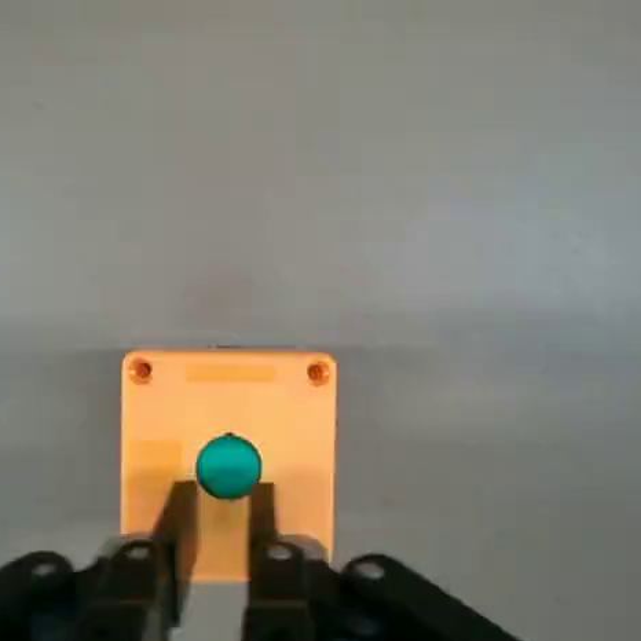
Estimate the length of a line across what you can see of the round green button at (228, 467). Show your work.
True span ≈ 2.1 cm
Endpoints: (205, 490), (251, 445)
Span in pixels = √((251 − 205)² + (490 − 445)²) = 64 px
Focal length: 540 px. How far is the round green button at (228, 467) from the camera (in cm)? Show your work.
Depth = focal length × true span / span in pixels = 540 × 2.1 / 64 = 17.7 cm
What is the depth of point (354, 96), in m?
0.24
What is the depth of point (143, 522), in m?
0.18
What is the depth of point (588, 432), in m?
0.26
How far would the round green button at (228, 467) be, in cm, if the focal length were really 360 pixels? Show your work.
Depth = focal length × true span / span in pixels = 360 × 2.1 / 64 = 11.8 cm
